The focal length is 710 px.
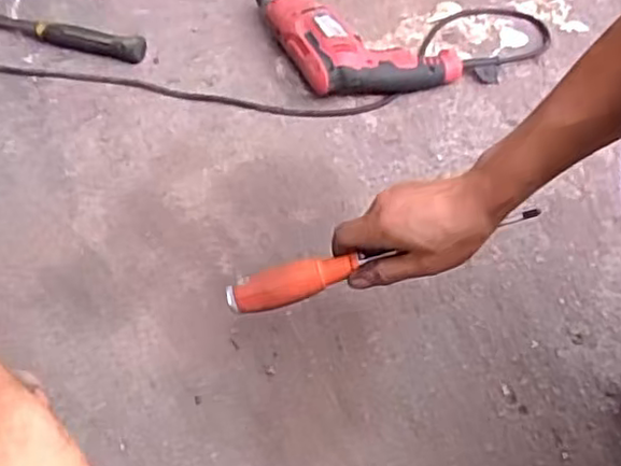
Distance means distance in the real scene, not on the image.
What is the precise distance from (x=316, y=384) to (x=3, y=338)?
0.307m

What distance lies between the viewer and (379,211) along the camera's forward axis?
0.559 m

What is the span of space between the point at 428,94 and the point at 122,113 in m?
0.385

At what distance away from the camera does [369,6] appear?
1034mm

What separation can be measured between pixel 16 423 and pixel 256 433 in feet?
1.196

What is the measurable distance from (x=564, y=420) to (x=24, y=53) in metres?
0.817

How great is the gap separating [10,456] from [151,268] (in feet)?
1.552

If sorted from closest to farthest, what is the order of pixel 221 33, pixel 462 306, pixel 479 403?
pixel 479 403, pixel 462 306, pixel 221 33

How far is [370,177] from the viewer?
2.659 ft

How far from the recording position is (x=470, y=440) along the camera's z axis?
2.003 feet

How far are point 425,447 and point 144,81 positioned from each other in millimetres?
590

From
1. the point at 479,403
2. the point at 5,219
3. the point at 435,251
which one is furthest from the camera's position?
the point at 5,219

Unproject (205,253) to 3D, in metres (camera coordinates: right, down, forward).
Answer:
(-0.111, 0.022, 0.739)

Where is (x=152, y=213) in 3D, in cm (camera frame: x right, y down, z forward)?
(-17.6, -2.1, 78.1)

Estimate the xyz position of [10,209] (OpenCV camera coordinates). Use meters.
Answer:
(-0.337, -0.026, 0.784)

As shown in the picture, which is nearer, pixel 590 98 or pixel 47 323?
pixel 590 98

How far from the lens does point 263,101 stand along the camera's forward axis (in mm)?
899

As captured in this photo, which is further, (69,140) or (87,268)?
(69,140)

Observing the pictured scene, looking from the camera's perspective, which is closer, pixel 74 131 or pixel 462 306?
pixel 462 306

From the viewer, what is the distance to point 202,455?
597mm

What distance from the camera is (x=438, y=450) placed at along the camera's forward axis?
0.605 meters

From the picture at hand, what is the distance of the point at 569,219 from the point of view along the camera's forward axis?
30.01 inches

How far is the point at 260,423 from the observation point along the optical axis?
0.618 meters
